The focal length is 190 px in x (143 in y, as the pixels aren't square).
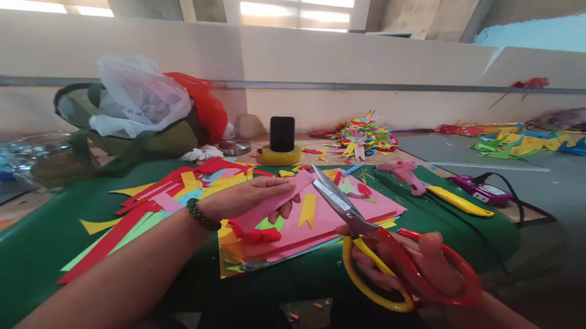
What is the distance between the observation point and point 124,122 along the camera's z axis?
1.309 ft

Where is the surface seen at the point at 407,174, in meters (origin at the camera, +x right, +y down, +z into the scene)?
(0.261, 0.030, 0.438)

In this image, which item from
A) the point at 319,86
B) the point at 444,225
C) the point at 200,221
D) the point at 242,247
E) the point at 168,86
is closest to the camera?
the point at 200,221

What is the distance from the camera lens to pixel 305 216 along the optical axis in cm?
35.6

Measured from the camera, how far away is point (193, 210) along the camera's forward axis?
0.230m

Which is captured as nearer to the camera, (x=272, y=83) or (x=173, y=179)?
(x=173, y=179)

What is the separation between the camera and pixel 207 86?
0.438m

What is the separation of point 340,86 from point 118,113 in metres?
0.690

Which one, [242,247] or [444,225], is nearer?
[242,247]

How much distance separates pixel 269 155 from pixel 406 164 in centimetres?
34.8

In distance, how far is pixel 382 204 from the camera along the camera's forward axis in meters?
0.394

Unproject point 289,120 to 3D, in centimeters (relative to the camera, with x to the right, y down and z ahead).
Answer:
(-1.2, -17.7, 55.7)

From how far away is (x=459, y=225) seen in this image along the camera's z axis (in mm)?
355

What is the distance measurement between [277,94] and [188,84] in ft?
2.015

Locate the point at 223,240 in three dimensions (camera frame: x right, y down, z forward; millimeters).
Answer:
(-108, 155, 304)

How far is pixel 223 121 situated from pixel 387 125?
746mm

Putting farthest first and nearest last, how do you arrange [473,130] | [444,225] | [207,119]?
1. [473,130]
2. [207,119]
3. [444,225]

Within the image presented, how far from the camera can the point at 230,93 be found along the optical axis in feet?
2.177

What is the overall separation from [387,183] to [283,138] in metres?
0.323

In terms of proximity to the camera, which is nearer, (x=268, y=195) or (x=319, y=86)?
(x=268, y=195)

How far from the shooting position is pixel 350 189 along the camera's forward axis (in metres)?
0.432

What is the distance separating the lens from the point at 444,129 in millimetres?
938

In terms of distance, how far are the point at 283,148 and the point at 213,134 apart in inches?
11.71
